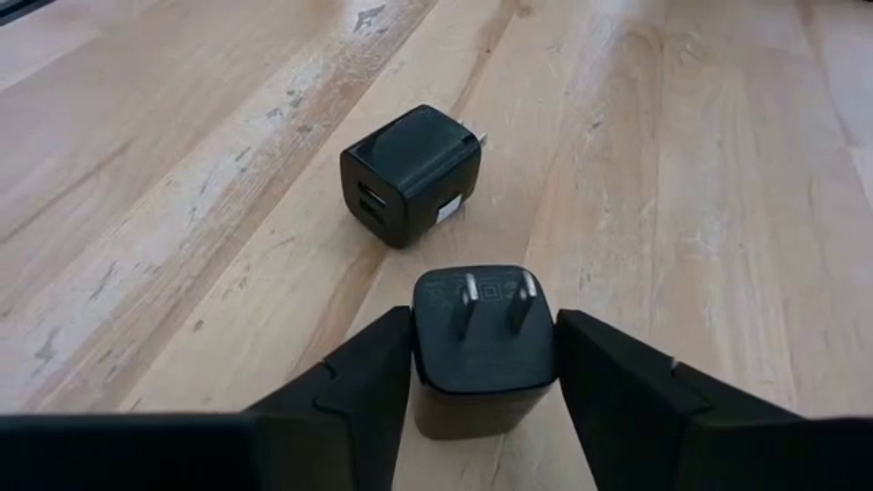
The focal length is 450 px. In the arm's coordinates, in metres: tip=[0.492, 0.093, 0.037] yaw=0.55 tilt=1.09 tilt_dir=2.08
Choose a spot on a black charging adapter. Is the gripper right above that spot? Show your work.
Black charging adapter: pixel (484, 343)
Spot straight below the gripper: (479, 326)
Offset right in the image ≈ 0.000 m
Offset up in the image ≈ -0.010 m
Image right, in the arm's axes = (cos(yaw), sin(yaw)) = (cos(0.55), sin(0.55)) = (0.853, 0.523)
Image up, in the arm's axes = (-sin(yaw), cos(yaw)) = (-0.523, 0.853)
Move = offset right × image right + offset up × image up = 0.000 × (0.853, 0.523) + (-0.010) × (-0.523, 0.853) = (0.005, -0.009) m
New position = tip + move = (0.492, 0.093) + (0.005, -0.009) = (0.497, 0.084) m
Length of the move = √(0.005² + (-0.009)²) = 0.010 m
Lined up (within 0.02 m)? 0.010 < 0.02, so yes
